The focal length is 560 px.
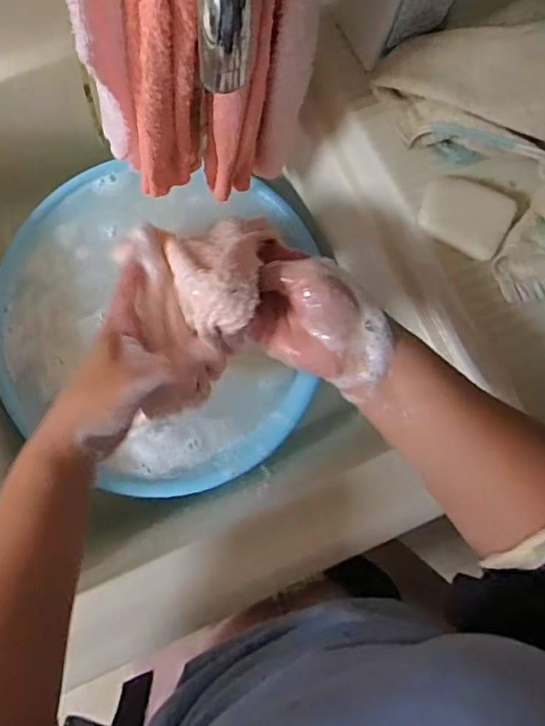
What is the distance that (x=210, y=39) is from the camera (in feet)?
0.711

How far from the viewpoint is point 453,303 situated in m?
0.478

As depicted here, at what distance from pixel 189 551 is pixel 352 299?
25.1 cm

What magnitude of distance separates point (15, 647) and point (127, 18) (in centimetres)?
34.5

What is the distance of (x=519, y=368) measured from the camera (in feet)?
1.506

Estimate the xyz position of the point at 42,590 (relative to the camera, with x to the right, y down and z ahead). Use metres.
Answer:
(-0.133, 0.125, 0.339)

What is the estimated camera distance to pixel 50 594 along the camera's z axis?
34.4 centimetres

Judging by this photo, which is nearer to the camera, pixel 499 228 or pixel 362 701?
pixel 362 701

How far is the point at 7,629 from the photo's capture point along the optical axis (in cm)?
32.0

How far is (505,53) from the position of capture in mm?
406

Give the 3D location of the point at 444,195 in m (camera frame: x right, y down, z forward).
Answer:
(0.138, -0.140, 0.461)

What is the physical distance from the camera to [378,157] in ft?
1.562

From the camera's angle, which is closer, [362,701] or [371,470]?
[362,701]

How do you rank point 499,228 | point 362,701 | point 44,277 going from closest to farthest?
1. point 362,701
2. point 499,228
3. point 44,277

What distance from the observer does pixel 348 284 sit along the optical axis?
14.64 inches

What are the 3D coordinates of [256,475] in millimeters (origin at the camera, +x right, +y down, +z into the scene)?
(-20, 102, 593)

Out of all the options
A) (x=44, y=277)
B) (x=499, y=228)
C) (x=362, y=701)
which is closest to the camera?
(x=362, y=701)

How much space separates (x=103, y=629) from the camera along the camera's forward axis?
17.68 inches

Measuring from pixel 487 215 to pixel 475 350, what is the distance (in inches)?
4.25

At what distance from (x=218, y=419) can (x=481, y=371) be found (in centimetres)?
24.4

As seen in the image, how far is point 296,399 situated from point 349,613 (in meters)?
0.211

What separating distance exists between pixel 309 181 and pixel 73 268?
0.268 meters

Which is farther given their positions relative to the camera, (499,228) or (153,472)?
(153,472)
